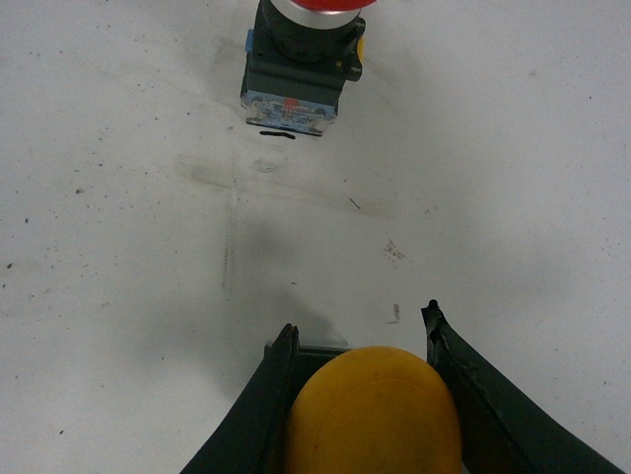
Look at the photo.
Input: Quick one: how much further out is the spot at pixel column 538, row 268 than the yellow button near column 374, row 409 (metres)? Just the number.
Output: 0.104
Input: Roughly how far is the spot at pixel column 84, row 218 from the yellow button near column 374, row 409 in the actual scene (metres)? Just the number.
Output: 0.124
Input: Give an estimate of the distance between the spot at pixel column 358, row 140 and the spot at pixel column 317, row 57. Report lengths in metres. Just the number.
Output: 0.051
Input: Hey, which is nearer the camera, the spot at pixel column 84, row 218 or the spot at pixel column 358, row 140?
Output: spot at pixel column 84, row 218
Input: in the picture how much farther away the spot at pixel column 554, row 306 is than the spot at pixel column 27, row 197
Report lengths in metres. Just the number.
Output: 0.034
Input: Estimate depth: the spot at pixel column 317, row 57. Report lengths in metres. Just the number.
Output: 0.122
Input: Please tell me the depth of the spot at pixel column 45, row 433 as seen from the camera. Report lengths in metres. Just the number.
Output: 0.126
